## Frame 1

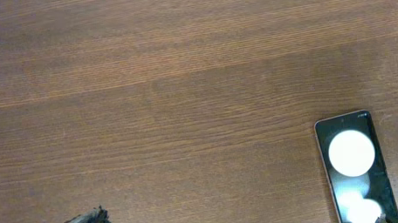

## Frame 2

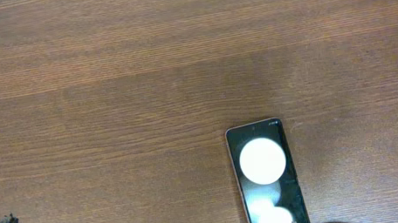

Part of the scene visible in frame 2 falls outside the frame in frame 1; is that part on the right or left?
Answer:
right
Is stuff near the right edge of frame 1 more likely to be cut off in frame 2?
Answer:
no
